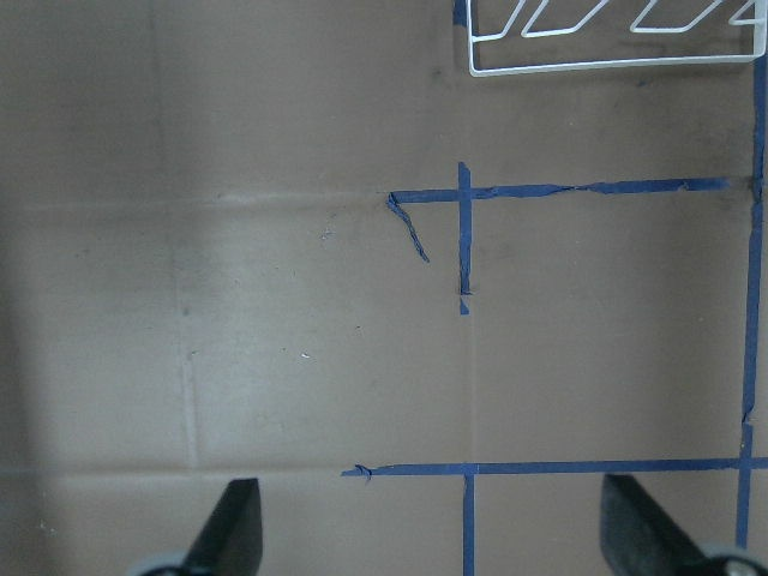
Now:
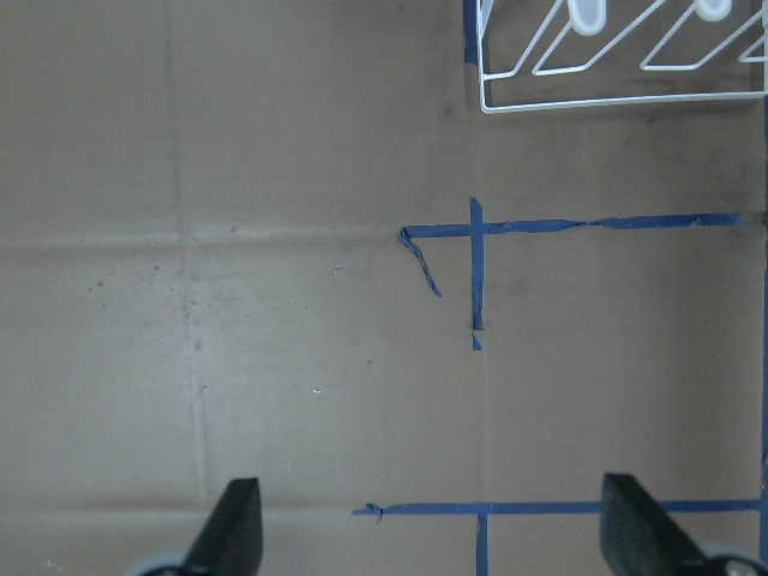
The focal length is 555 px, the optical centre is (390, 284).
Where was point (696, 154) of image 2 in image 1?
[684, 118]
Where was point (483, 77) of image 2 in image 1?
[471, 39]
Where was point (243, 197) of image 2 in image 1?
[229, 161]
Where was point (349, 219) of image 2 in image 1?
[337, 183]
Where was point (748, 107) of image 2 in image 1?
[737, 71]
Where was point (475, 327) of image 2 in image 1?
[463, 291]
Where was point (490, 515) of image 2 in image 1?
[476, 475]
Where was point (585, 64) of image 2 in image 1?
[574, 25]
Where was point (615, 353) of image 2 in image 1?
[600, 317]
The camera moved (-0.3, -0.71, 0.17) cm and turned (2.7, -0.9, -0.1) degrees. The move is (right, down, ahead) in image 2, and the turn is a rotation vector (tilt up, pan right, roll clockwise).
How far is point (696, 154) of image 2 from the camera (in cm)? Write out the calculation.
Match in image 1: (684, 118)
Lens distortion: small
Corrected for the turn = (684, 118) rotated by (-2.7, 0.9, 0.1) degrees = (692, 145)
Disparity in y = 145 − 154 = -9 px, too small to triangulate
Depth ≈ 45.1 cm
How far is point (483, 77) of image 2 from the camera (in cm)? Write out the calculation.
Match in image 1: (471, 39)
Lens distortion: small
Corrected for the turn = (471, 39) rotated by (-2.7, 0.9, 0.1) degrees = (479, 69)
Disparity in y = 69 − 77 = -8 px, too small to triangulate
Depth ≈ 45.2 cm
